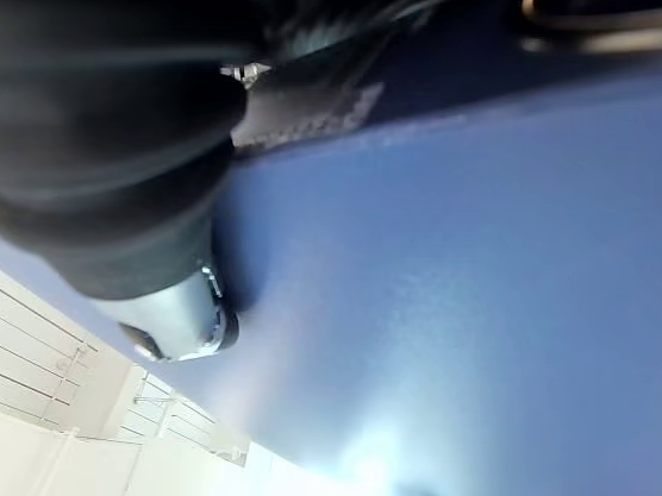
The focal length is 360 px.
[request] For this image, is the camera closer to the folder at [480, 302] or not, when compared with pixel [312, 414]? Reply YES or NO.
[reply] YES.
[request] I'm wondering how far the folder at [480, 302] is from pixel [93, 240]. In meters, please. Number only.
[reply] 0.070
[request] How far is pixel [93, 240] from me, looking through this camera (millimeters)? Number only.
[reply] 63
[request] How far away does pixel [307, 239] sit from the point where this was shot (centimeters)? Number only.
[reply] 7.4
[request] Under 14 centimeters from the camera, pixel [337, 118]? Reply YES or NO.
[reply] YES.
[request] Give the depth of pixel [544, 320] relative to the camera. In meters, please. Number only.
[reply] 0.063
